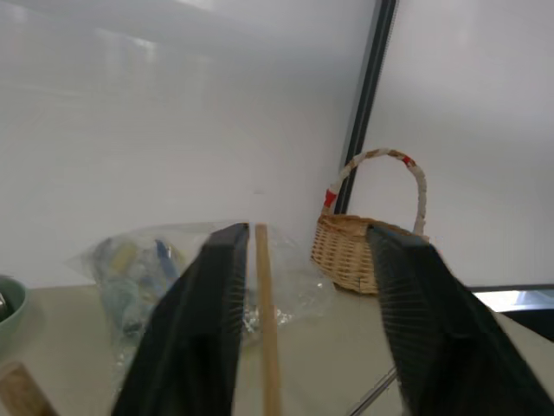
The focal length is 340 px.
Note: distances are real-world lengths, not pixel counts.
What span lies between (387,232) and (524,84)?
990mm

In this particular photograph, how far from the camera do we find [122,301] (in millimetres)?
385

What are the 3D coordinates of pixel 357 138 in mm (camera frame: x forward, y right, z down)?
(750, 176, -156)

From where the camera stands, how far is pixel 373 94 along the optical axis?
73.6 cm

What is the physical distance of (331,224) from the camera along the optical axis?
650 mm

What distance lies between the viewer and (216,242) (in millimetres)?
79

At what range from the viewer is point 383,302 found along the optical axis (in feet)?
0.278

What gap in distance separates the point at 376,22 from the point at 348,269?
0.515 metres

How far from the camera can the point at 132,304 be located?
1.258ft

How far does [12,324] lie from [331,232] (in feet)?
1.566

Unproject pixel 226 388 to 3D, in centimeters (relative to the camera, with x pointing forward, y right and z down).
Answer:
(7.3, -1.1, 3.9)

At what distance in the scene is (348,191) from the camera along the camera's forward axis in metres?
0.772

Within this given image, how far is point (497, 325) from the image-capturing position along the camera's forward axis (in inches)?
2.61

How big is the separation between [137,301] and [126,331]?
0.039 metres

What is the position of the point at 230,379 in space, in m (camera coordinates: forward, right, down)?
(0.074, -0.010, 0.037)

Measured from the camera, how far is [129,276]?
41.8 centimetres
